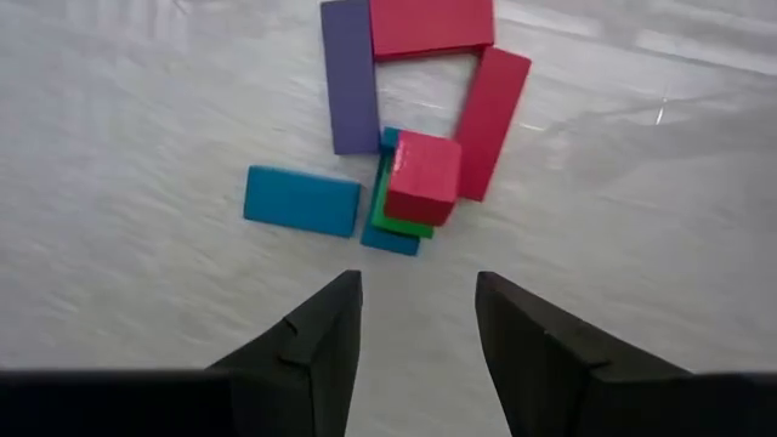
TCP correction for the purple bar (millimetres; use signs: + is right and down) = (-31, -53)
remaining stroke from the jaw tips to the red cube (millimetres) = 66
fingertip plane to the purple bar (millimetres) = 115
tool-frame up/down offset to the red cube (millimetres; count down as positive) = -13
